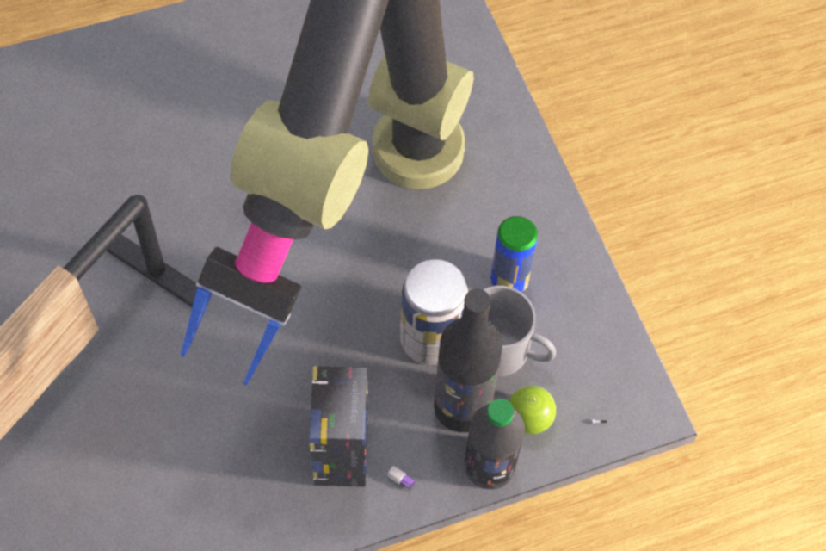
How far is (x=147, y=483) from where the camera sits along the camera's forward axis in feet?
5.687

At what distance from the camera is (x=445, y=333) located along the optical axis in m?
1.625

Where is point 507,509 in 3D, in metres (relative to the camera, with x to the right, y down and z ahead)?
(0.188, 0.466, 2.704)

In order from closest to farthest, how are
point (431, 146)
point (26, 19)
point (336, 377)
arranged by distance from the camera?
point (336, 377)
point (431, 146)
point (26, 19)

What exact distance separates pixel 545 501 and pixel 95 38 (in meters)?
1.278

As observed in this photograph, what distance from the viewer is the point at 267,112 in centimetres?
140.9

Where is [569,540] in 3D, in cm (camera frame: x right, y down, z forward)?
(30.8, 52.2, 267.6)

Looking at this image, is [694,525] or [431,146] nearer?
[431,146]

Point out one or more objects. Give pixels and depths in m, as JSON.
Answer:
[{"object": "can", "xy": [514, 253], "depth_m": 1.768}, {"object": "bottle", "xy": [494, 444], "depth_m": 1.624}]

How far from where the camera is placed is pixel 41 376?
1.703m

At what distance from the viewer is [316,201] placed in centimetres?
138.7

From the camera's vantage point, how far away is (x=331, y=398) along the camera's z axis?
1.621m

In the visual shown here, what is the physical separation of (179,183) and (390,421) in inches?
18.75

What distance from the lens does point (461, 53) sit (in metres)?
2.077

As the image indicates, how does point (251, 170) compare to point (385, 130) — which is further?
point (385, 130)

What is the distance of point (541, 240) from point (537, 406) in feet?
0.940

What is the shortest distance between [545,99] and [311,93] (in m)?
1.865

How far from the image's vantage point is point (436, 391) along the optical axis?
5.678 ft
